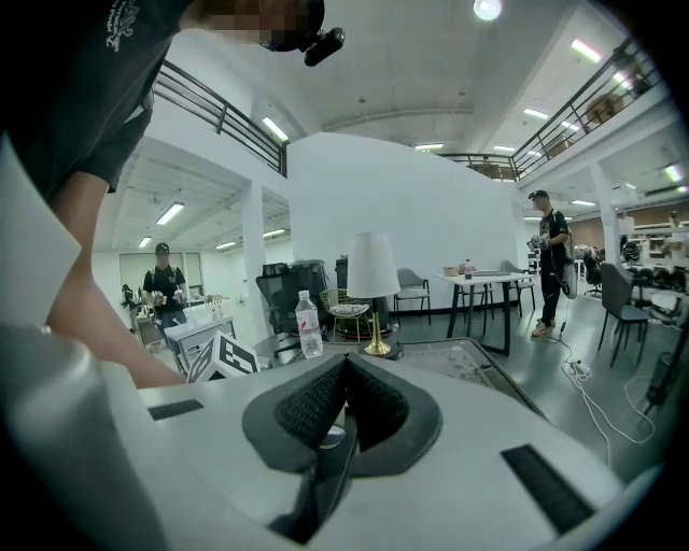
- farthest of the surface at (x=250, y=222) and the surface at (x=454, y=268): the surface at (x=250, y=222)
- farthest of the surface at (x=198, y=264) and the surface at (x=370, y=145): the surface at (x=198, y=264)
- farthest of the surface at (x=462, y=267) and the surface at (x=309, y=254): the surface at (x=309, y=254)
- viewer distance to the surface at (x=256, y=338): 2.20 m
